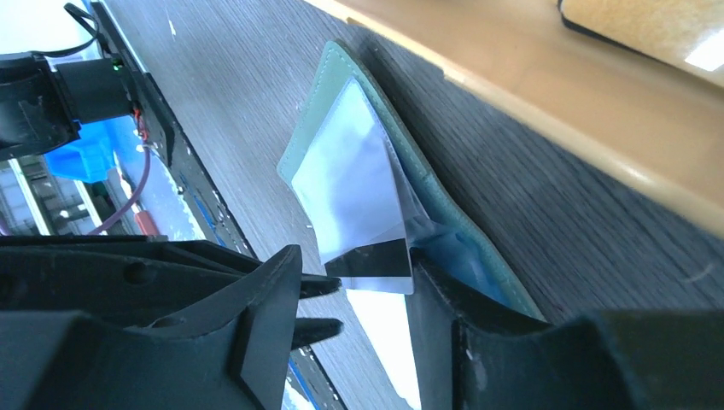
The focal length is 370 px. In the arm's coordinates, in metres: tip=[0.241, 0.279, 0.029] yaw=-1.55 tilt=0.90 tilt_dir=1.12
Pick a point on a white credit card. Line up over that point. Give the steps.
White credit card: pixel (354, 183)
Where the gripper would land: (354, 252)
Offset right in the picture ≈ -0.007 m
Offset up in the picture ≈ 0.026 m
Picture right, in the arm's axes = (cos(yaw), sin(yaw)) = (cos(-1.55), sin(-1.55)) = (0.021, -1.000)
Picture up, in the arm's axes = (-sin(yaw), cos(yaw)) = (1.000, 0.021)
Move = offset right · picture right + offset up · picture up = -0.007 · (0.021, -1.000) + 0.026 · (1.000, 0.021) = (0.026, 0.008) m
Goal = tip + move = (0.241, 0.279) + (0.026, 0.008) = (0.267, 0.287) m
Length of the move = √(0.026² + 0.008²) = 0.027 m
Already lined up (within 0.02 m)? 0.027 ≥ 0.02, so no
